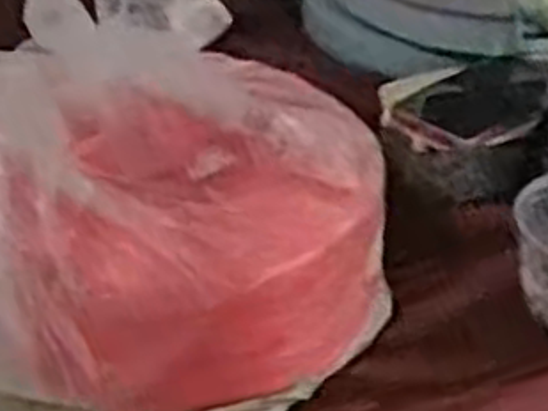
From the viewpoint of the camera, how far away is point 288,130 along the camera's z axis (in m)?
0.733

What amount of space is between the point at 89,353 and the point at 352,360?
17.7 centimetres

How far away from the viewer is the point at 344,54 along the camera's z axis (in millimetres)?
1071

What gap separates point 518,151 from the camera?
35.03 inches

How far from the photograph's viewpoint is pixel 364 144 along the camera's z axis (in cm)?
73.8

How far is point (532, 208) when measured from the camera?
828mm

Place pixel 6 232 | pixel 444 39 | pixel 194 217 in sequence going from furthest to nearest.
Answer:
pixel 444 39 > pixel 194 217 > pixel 6 232

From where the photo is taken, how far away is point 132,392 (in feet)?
2.330

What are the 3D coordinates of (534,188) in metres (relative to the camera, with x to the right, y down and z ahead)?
(0.182, -0.012, 0.822)

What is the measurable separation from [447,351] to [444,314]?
0.038 metres

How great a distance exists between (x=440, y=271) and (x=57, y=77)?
30.4cm

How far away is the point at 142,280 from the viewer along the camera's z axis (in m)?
0.687

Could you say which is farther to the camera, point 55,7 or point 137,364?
point 55,7

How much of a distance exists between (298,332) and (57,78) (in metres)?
0.230

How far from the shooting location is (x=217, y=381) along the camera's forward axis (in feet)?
2.338

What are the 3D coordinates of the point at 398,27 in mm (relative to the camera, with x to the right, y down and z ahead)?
(107, -153, 1022)

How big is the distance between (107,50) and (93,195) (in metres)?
0.124

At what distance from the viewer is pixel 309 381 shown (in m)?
0.745

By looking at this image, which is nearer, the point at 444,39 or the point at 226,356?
the point at 226,356

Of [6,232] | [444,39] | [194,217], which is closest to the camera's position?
[6,232]

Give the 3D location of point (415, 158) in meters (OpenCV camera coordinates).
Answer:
(0.107, -0.035, 0.893)

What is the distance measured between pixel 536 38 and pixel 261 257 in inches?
15.42

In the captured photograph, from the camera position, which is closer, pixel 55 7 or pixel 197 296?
pixel 197 296
